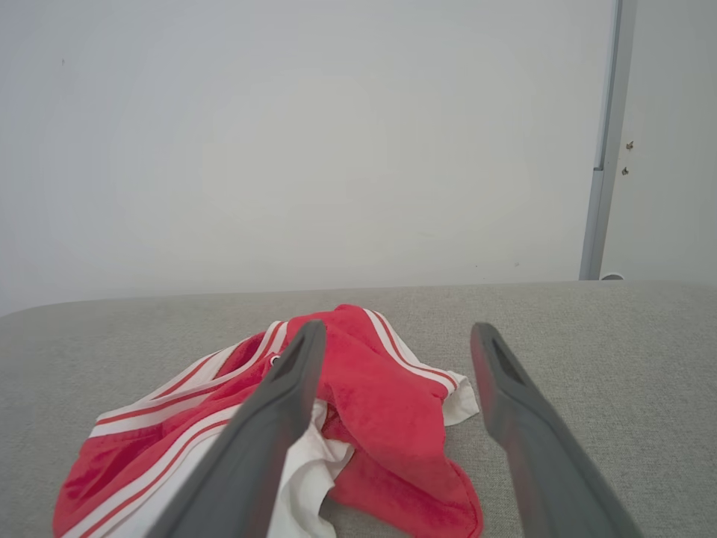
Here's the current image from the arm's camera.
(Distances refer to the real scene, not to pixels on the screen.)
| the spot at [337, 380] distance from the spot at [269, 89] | 482 mm. |
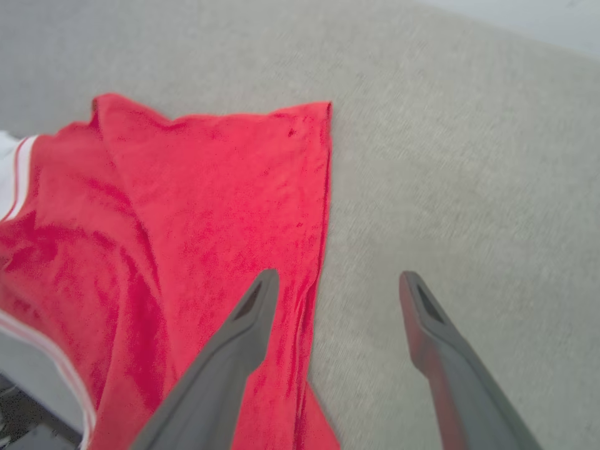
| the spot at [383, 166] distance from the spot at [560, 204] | 140 mm. |
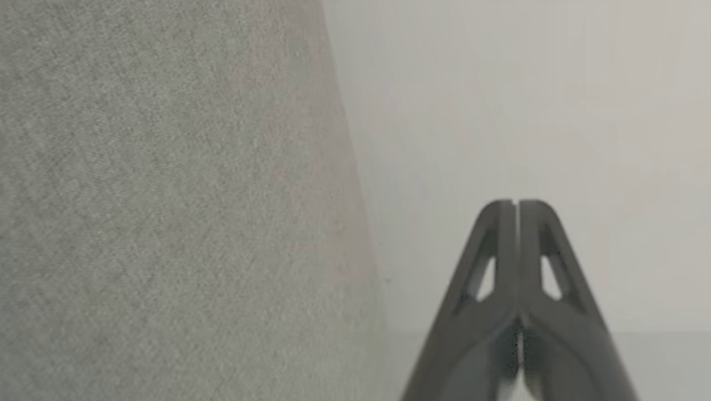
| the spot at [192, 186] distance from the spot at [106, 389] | 72 mm. |
